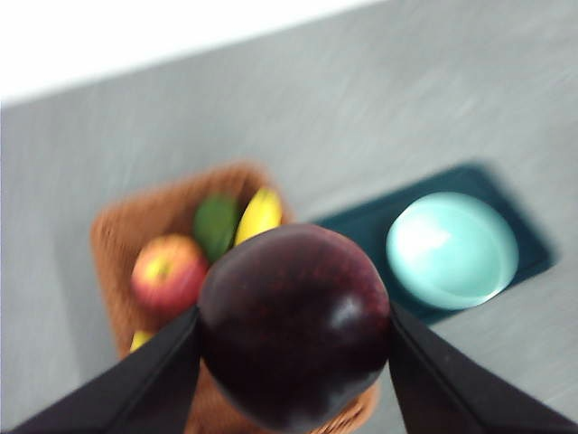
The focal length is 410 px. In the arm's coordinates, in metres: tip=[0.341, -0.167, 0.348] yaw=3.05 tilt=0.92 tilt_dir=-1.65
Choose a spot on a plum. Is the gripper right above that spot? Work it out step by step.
Plum: at (293, 339)
Spot straight below the gripper: (299, 316)
Error right in the picture ≈ -0.001 m
Error up in the picture ≈ -0.014 m
Picture right, in the arm's axes = (cos(yaw), sin(yaw)) = (cos(3.05), sin(3.05)) = (-0.996, 0.091)
Picture up, in the arm's axes = (-sin(yaw), cos(yaw)) = (-0.091, -0.996)
Move = error right · picture right + error up · picture up = -0.001 · (-0.996, 0.091) + (-0.014) · (-0.091, -0.996) = (0.002, 0.014) m
Target = tip + move = (0.341, -0.167) + (0.002, 0.014) = (0.343, -0.153) m
Distance to move = √(0.002² + 0.014²) = 0.014 m
Lined up (within 0.02 m)? 0.014 < 0.02, so yes
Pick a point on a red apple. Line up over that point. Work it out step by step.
Red apple: at (168, 271)
Spot straight below the gripper: (299, 316)
Error right in the picture ≈ -0.124 m
Error up in the picture ≈ 0.123 m
Picture right, in the arm's axes = (cos(yaw), sin(yaw)) = (cos(3.05), sin(3.05)) = (-0.996, 0.091)
Picture up, in the arm's axes = (-sin(yaw), cos(yaw)) = (-0.091, -0.996)
Move = error right · picture right + error up · picture up = -0.124 · (-0.996, 0.091) + 0.123 · (-0.091, -0.996) = (0.112, -0.134) m
Target = tip + move = (0.341, -0.167) + (0.112, -0.134) = (0.453, -0.301) m
Distance to move = √(0.112² + (-0.134)²) = 0.175 m
Lined up already (within 0.02 m)? 0.175 ≥ 0.02, so no
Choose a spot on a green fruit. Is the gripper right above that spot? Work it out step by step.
Green fruit: at (218, 227)
Spot straight below the gripper: (299, 316)
Error right in the picture ≈ -0.084 m
Error up in the picture ≈ 0.177 m
Picture right, in the arm's axes = (cos(yaw), sin(yaw)) = (cos(3.05), sin(3.05)) = (-0.996, 0.091)
Picture up, in the arm's axes = (-sin(yaw), cos(yaw)) = (-0.091, -0.996)
Move = error right · picture right + error up · picture up = -0.084 · (-0.996, 0.091) + 0.177 · (-0.091, -0.996) = (0.068, -0.184) m
Target = tip + move = (0.341, -0.167) + (0.068, -0.184) = (0.409, -0.351) m
Distance to move = √(0.068² + (-0.184)²) = 0.196 m
Lined up (within 0.02 m)? 0.196 ≥ 0.02, so no
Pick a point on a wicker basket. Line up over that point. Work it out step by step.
Wicker basket: at (118, 243)
Spot straight below the gripper: (299, 316)
Error right in the picture ≈ -0.189 m
Error up in the picture ≈ 0.165 m
Picture right, in the arm's axes = (cos(yaw), sin(yaw)) = (cos(3.05), sin(3.05)) = (-0.996, 0.091)
Picture up, in the arm's axes = (-sin(yaw), cos(yaw)) = (-0.091, -0.996)
Move = error right · picture right + error up · picture up = -0.189 · (-0.996, 0.091) + 0.165 · (-0.091, -0.996) = (0.173, -0.182) m
Target = tip + move = (0.341, -0.167) + (0.173, -0.182) = (0.514, -0.349) m
Distance to move = √(0.173² + (-0.182)²) = 0.251 m
Lined up already (within 0.02 m)? 0.251 ≥ 0.02, so no
